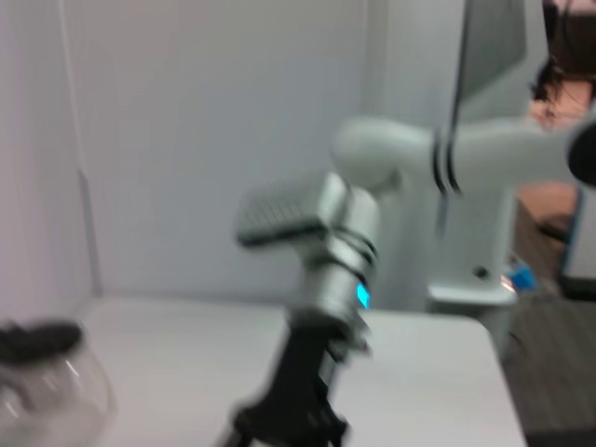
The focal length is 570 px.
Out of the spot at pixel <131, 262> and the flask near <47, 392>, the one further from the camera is the spot at pixel <131, 262>.
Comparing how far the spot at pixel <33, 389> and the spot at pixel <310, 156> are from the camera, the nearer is the spot at pixel <33, 389>.
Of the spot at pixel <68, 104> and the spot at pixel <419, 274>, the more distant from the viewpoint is the spot at pixel <419, 274>.
